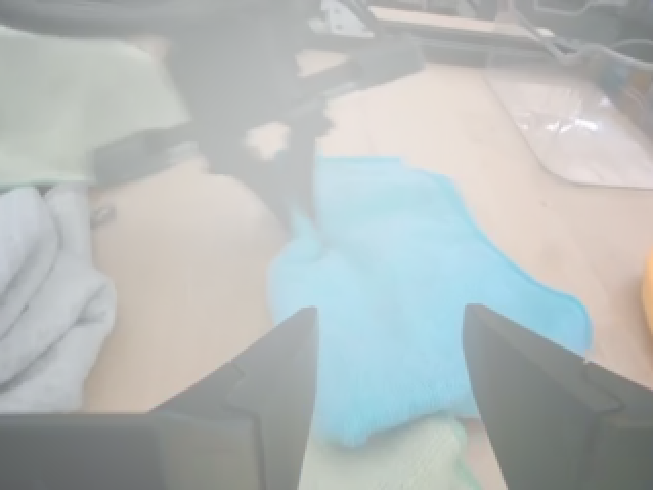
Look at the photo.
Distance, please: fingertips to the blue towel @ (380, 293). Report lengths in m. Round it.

0.13

